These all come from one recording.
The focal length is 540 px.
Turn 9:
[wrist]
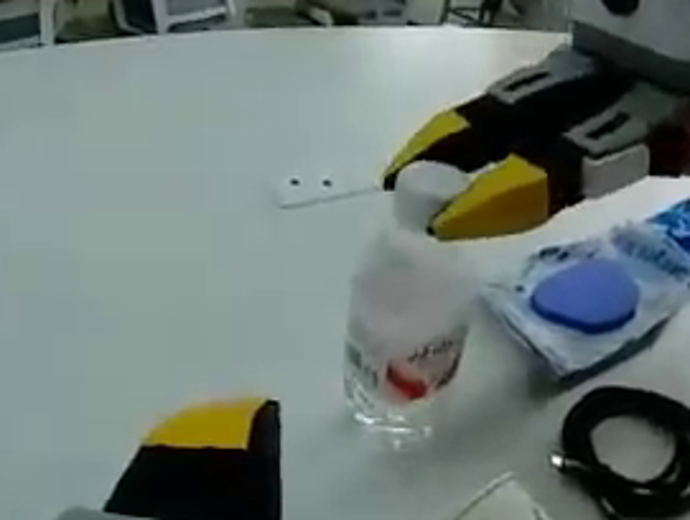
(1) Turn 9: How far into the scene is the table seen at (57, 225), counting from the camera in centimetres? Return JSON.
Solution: {"value_cm": 45.1}
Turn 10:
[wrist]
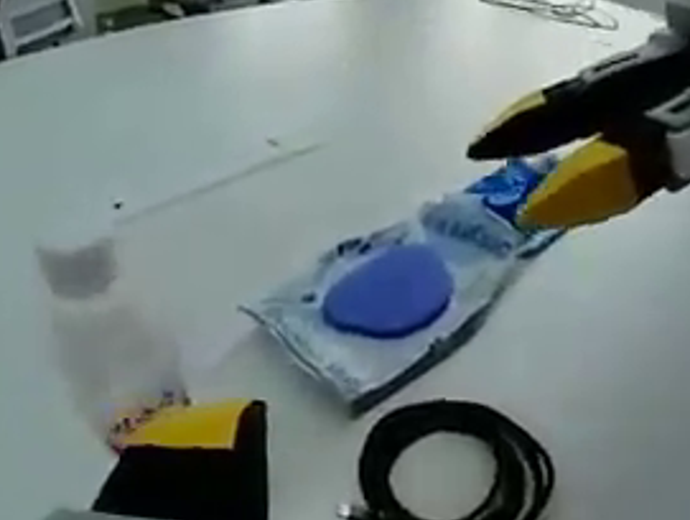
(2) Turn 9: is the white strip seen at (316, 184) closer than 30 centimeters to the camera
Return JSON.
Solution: {"value": false}
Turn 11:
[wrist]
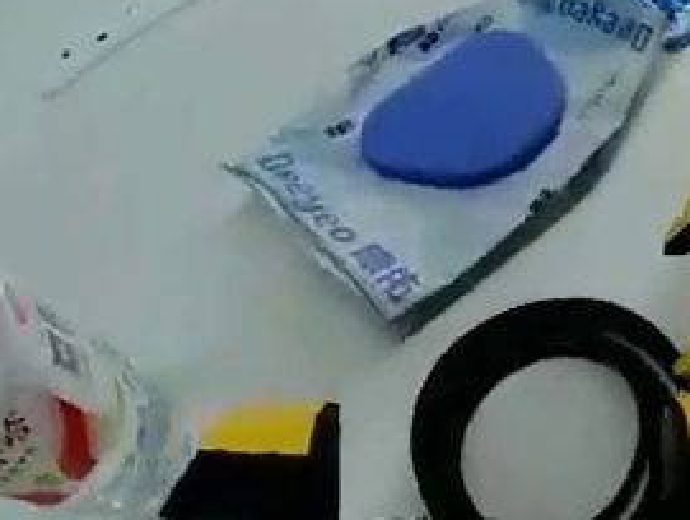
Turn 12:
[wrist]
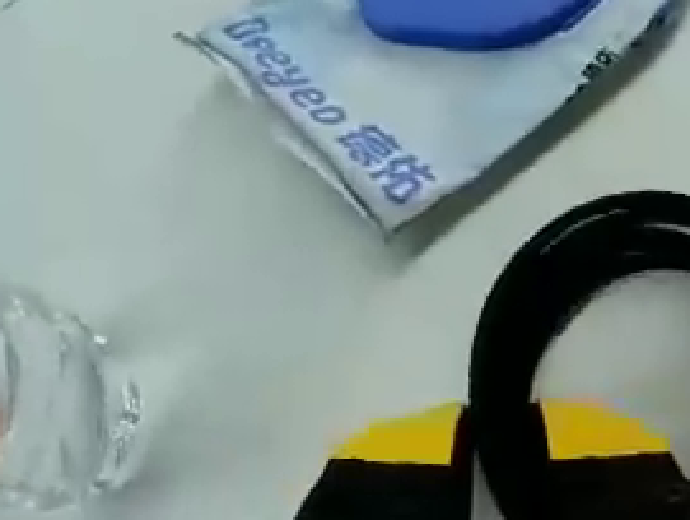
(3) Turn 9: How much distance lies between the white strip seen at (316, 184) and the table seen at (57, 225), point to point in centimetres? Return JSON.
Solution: {"value_cm": 26.8}
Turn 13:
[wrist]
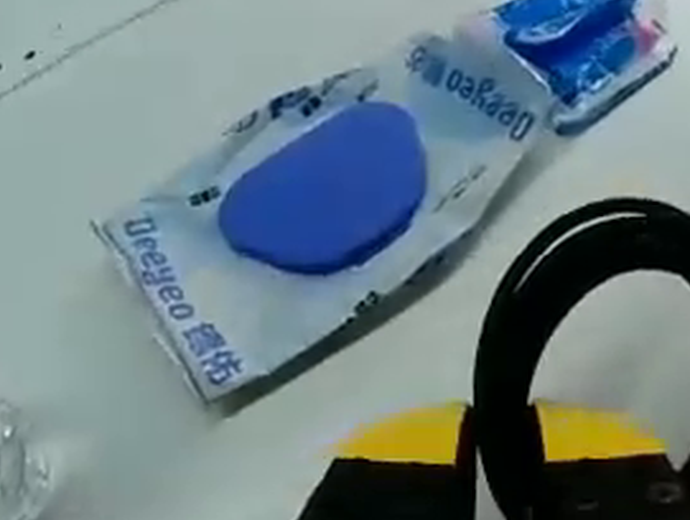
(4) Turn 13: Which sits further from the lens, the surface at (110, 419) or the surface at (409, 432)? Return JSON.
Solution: {"value": "surface at (110, 419)"}
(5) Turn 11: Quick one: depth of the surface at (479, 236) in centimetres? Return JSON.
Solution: {"value_cm": 20.5}
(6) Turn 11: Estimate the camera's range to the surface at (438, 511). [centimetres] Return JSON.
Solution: {"value_cm": 15.8}
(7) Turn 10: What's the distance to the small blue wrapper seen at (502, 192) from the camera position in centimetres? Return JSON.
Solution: {"value_cm": 48.4}
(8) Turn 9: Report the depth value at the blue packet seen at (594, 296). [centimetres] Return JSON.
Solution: {"value_cm": 41.4}
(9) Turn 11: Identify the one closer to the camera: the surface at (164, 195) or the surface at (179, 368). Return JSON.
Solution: {"value": "surface at (179, 368)"}
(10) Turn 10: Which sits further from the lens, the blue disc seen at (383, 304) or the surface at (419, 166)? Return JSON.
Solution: {"value": "surface at (419, 166)"}
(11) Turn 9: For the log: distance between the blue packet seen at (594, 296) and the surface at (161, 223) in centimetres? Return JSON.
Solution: {"value_cm": 38.6}
